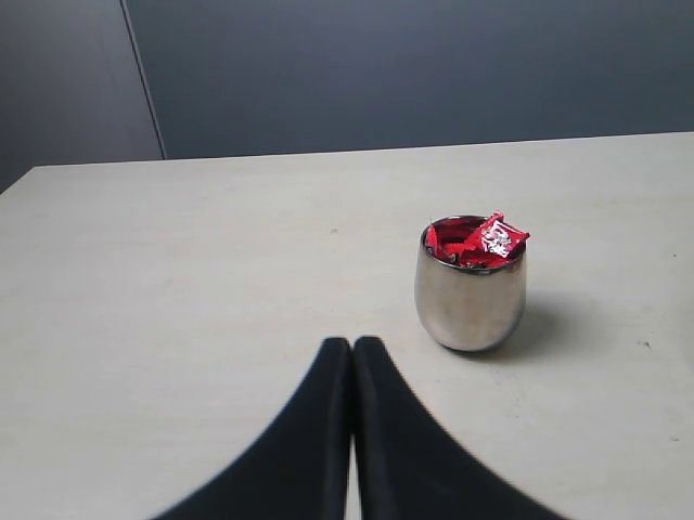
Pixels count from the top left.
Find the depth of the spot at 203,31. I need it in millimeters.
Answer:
About 911mm.
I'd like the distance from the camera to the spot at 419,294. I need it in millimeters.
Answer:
I'd estimate 383mm.
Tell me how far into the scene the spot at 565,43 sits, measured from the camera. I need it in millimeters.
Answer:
Its depth is about 921mm.
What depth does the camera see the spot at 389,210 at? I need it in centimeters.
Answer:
Looks like 58.1cm.
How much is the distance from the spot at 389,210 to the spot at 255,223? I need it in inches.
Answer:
Approximately 5.7in.
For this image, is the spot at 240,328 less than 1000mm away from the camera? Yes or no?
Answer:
Yes
